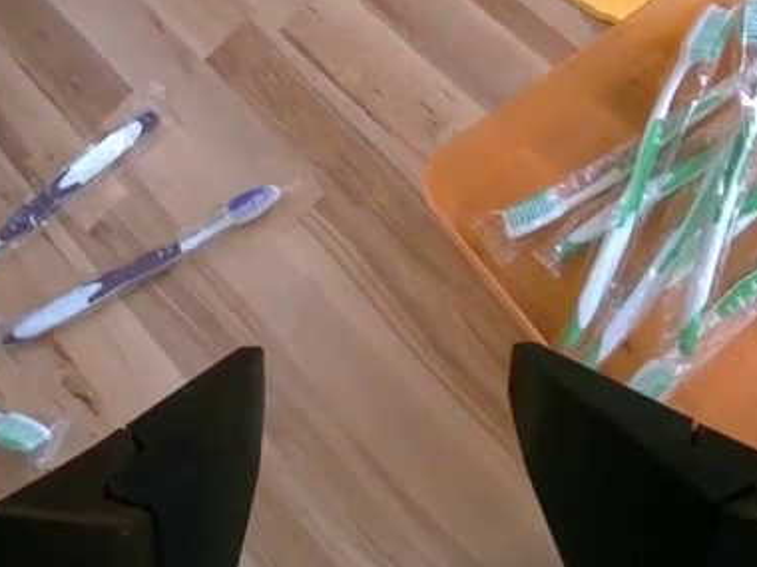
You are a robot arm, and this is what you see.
Prompt: Should the camera pan right to bring the green-and-white toothbrush near (x=756, y=289) to the centre of the shot?
Response: Yes.

Prompt: Would a gripper starting at the left edge of the image have more or less risk of hitting the green-and-white toothbrush near (x=756, y=289) than one at the right edge?
Response: Less.

